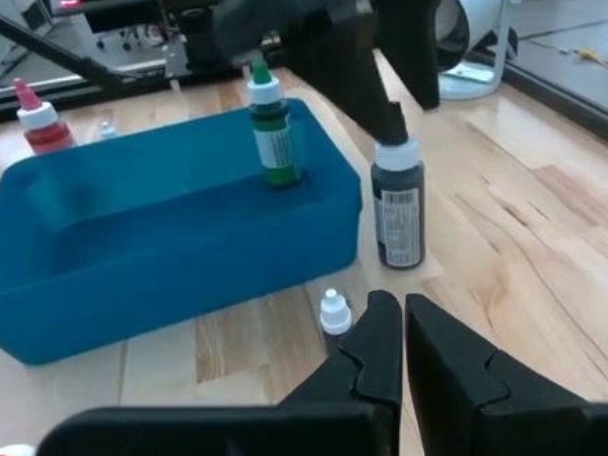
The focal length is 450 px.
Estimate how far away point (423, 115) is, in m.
0.524
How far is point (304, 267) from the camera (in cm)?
31.2
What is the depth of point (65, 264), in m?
0.367
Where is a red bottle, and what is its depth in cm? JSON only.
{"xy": [47, 133], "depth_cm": 39.3}
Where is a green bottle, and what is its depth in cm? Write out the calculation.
Position in the image: (268, 109)
Endpoints: (253, 127), (288, 119)
Apparent span = sqrt((288 - 253)^2 + (127 - 119)^2) = 36 px
True span ≈ 3.1 cm
Depth = focal length * true span / apparent span = 450 * 3.1 / 36 = 38.8 cm
